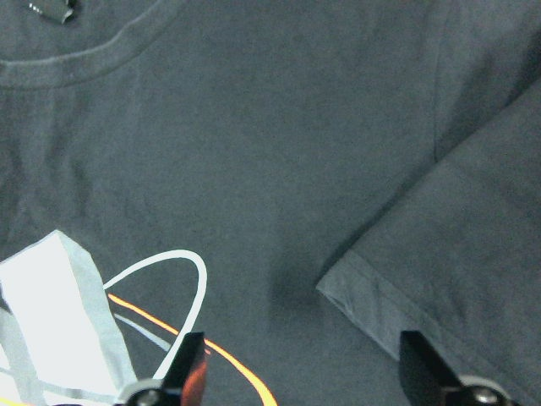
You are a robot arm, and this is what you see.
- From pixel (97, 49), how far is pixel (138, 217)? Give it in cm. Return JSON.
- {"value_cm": 9.6}
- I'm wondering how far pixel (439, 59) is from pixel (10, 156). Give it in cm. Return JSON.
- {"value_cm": 23.2}
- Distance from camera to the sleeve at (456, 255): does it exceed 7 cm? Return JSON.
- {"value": true}
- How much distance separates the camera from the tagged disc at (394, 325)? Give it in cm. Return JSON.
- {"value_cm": null}
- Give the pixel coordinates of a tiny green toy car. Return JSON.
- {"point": null}
